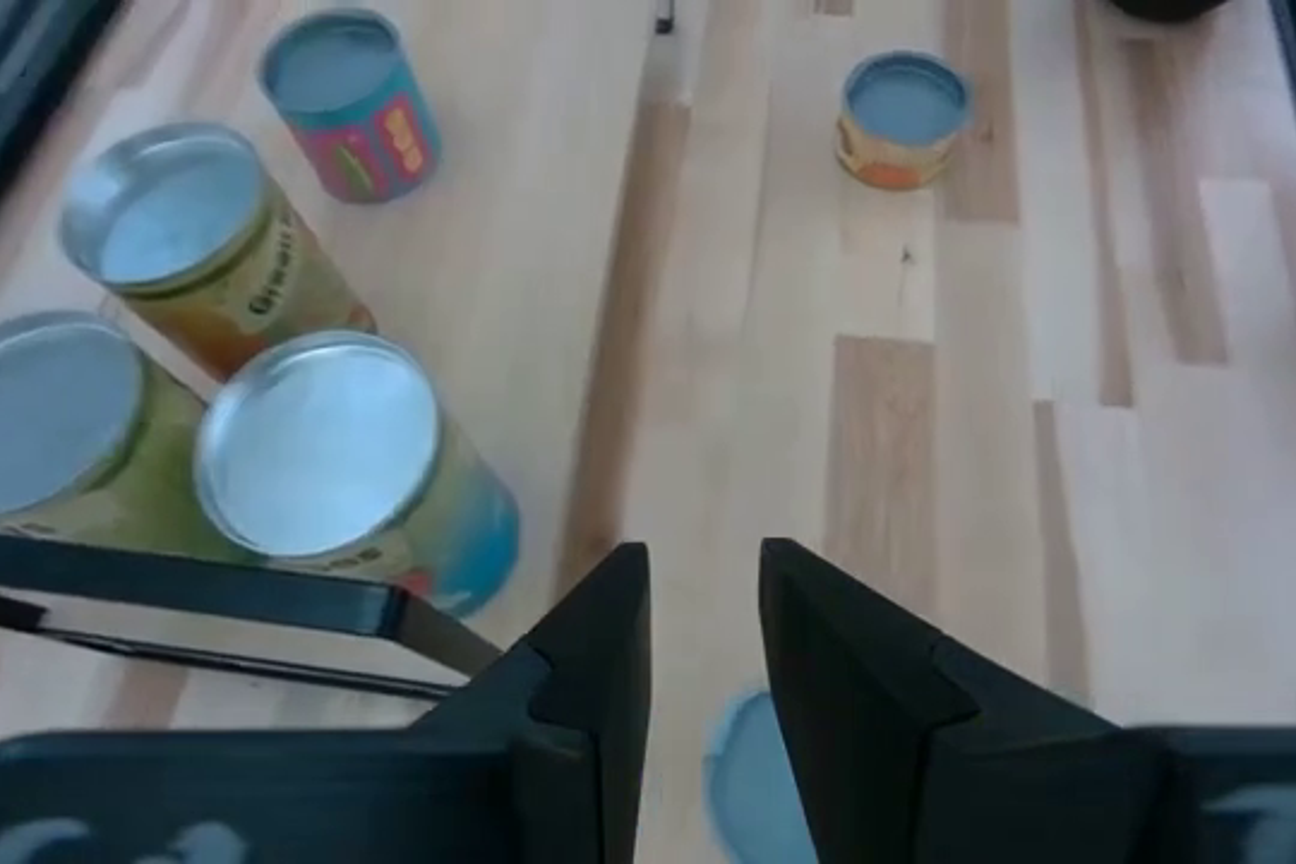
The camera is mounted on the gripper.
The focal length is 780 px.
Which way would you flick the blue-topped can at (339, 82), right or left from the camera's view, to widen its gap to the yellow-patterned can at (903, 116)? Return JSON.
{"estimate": "left"}
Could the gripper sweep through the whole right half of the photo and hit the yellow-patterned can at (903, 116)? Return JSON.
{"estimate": "yes"}
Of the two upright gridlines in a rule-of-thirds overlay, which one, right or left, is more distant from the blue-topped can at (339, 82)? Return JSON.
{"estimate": "right"}
